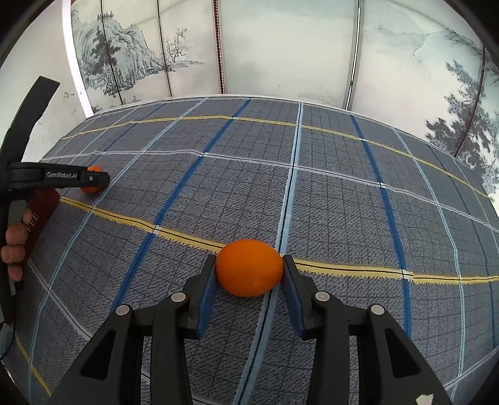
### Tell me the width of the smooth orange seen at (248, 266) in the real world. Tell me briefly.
The smooth orange seen at (248, 266) is roughly 3.8cm across.

